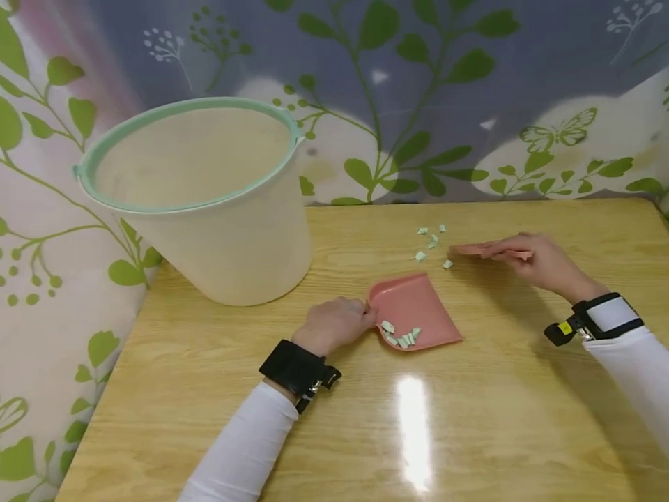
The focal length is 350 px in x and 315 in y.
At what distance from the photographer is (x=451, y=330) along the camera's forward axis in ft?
1.770

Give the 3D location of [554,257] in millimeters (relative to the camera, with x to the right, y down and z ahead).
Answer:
(285, 9, 430)

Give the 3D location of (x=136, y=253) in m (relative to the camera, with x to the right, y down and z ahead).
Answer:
(-0.333, 0.005, 0.628)

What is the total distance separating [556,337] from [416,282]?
0.752 feet

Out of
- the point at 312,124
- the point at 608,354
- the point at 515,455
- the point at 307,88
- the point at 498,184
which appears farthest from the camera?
the point at 498,184

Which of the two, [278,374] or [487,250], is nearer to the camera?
[278,374]

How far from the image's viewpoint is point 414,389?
1.609ft

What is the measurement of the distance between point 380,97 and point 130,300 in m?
0.541

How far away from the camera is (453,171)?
2.125ft

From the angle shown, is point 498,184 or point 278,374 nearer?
point 278,374

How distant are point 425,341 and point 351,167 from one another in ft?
1.220

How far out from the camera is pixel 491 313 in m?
0.556

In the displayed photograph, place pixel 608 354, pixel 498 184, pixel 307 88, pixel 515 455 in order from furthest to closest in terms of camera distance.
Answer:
pixel 498 184
pixel 307 88
pixel 515 455
pixel 608 354

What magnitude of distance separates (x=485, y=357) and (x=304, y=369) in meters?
0.279

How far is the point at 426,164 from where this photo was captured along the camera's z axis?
2.103 ft

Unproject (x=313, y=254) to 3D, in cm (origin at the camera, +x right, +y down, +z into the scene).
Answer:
(-3.8, 0.8, 66.6)

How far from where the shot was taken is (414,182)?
0.682 meters

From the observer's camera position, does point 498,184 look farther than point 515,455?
Yes

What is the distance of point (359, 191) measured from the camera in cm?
71.3

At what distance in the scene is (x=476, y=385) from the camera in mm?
487

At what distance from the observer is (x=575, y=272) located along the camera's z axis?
1.387ft

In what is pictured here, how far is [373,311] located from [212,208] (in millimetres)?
290

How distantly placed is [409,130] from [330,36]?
0.661 feet
